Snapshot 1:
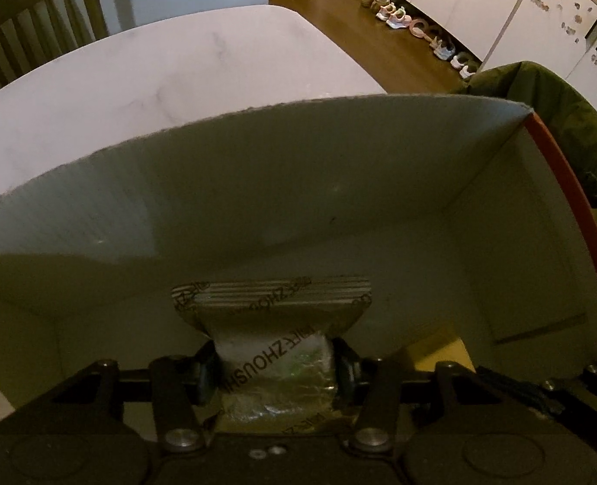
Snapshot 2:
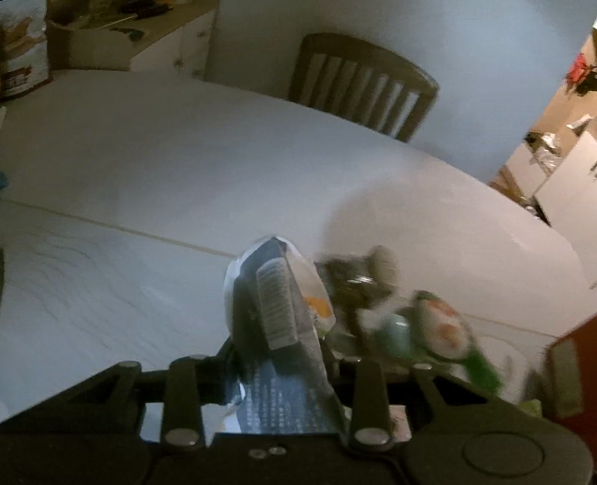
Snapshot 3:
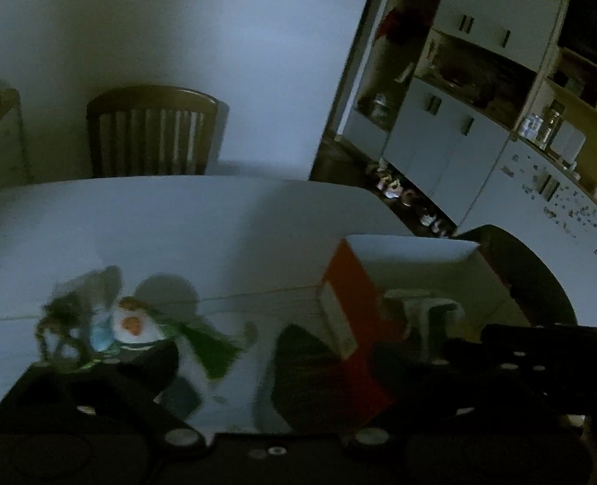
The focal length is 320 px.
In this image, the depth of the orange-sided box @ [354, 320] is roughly thirty-four centimetres.
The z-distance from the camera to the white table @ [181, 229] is forty-six centimetres.
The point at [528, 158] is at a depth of one hundred fifty-four centimetres.
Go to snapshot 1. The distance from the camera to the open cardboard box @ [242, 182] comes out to twelve centimetres.
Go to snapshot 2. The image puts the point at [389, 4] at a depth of seventy-nine centimetres.
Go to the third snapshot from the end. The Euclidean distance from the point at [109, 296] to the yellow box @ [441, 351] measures eighteen centimetres.
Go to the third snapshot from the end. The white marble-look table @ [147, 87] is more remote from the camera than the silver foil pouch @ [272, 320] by ten centimetres.
